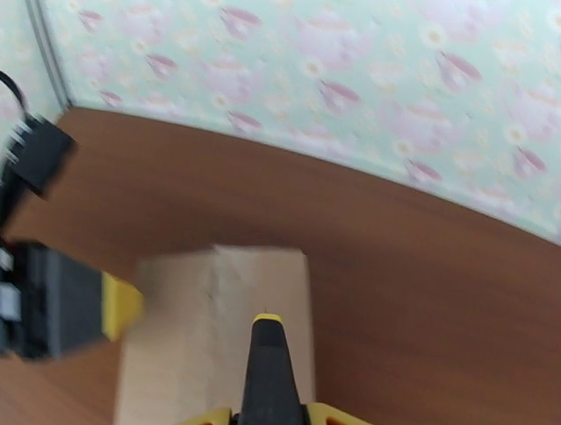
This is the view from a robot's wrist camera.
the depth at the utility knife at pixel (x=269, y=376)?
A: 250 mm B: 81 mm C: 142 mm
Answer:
B
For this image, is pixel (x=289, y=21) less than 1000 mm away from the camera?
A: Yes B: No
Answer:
A
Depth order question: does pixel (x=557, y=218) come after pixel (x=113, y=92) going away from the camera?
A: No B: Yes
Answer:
A
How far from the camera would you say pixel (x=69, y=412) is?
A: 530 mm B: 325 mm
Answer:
B
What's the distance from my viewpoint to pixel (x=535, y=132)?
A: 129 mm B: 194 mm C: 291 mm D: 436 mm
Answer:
D
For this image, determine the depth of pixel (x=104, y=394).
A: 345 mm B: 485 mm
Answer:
A
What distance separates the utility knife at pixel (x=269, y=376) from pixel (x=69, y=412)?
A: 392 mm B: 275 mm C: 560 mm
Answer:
A
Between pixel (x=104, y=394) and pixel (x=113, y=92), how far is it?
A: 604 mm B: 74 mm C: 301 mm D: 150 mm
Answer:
A
